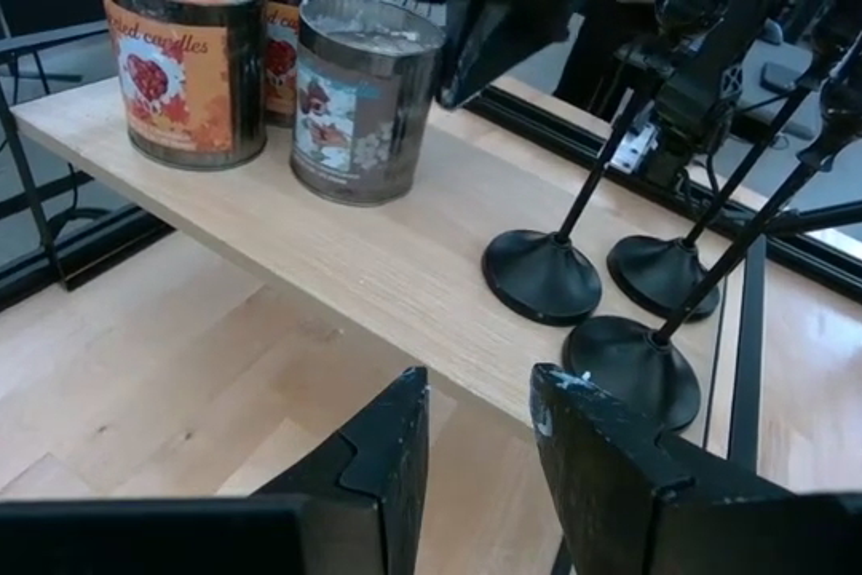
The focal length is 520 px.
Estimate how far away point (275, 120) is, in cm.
32.8
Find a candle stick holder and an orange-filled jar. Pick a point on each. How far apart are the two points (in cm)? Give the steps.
Candle stick holder: at (628, 356), depth ≈ 23.8 cm
Orange-filled jar: at (189, 42), depth ≈ 23.5 cm
Gap in the image plane ≈ 24.8 cm
Depth gap = 23.8 - 23.5 = 0.3 cm
Straight-line distance = √(gap in the image plane² + depth gap²) = √(24.8² + 0.3²) = 24.8 cm
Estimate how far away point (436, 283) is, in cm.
26.6
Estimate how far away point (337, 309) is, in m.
0.24
